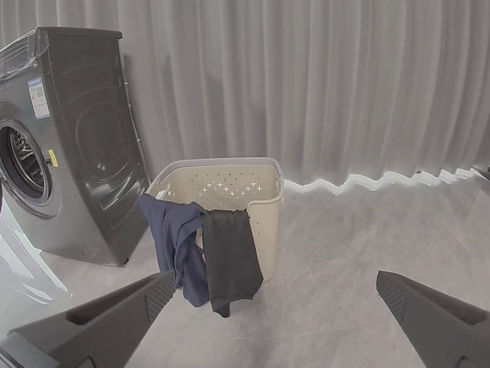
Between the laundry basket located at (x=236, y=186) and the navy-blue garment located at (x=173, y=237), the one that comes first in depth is the navy-blue garment.
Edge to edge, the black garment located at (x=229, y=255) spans 13.9 cm.
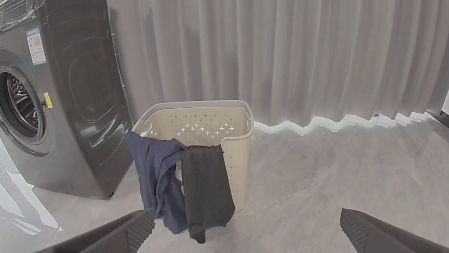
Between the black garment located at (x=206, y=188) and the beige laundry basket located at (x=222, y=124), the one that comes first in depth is the black garment.
